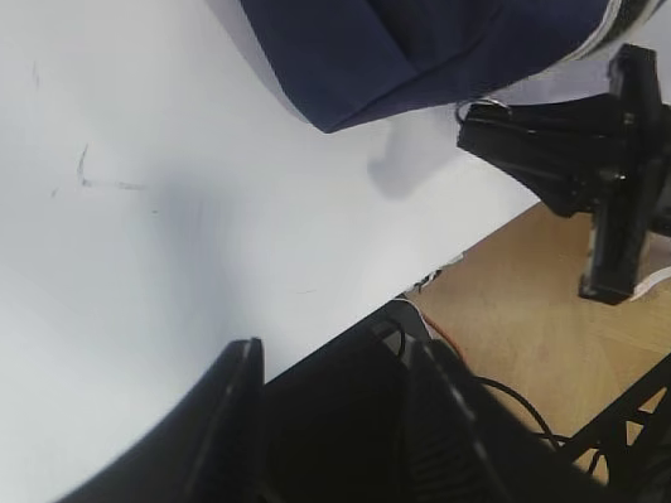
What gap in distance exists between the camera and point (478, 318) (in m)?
1.32

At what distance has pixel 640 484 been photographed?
0.54m

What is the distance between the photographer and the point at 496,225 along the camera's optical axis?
41.9 cm

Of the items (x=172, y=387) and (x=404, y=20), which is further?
(x=172, y=387)

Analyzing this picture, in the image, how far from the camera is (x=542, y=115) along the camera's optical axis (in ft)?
0.89

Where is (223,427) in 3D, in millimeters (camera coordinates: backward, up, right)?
(-86, -24, -15)

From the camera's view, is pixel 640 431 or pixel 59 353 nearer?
pixel 59 353

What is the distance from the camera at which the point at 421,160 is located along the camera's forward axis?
1.267 ft

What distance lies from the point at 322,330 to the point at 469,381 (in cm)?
27.1

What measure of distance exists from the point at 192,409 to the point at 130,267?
0.805ft

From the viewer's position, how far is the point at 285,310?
1.170 feet

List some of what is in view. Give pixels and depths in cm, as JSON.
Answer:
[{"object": "bag", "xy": [428, 15], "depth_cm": 22.4}]

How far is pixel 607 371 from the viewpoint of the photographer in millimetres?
1492

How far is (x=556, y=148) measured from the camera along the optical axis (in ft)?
0.88

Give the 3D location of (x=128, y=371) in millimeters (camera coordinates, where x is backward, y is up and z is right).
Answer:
(-334, -64, -111)

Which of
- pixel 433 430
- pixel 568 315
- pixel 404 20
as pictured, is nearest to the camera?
pixel 433 430

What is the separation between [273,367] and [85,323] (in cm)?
10.5

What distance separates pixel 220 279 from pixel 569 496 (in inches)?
11.09
